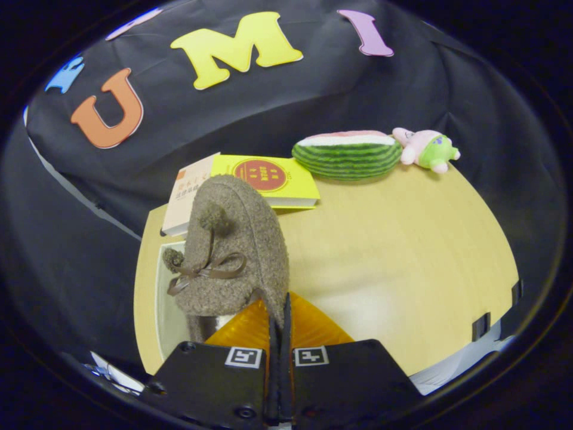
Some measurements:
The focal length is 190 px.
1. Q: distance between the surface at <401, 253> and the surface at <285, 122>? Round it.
The distance of the surface at <401, 253> from the surface at <285, 122> is about 0.57 m.
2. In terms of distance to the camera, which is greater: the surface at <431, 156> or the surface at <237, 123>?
Between the surface at <431, 156> and the surface at <237, 123>, the object deeper in the scene is the surface at <237, 123>.
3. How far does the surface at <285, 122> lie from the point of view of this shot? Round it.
Measured from the camera, the surface at <285, 122> is 0.59 m away.
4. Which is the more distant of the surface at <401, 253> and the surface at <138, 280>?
Between the surface at <401, 253> and the surface at <138, 280>, the more distant from the lens is the surface at <138, 280>.
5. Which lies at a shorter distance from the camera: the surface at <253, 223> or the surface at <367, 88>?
From the camera's viewpoint, the closer of the surface at <253, 223> and the surface at <367, 88> is the surface at <253, 223>.
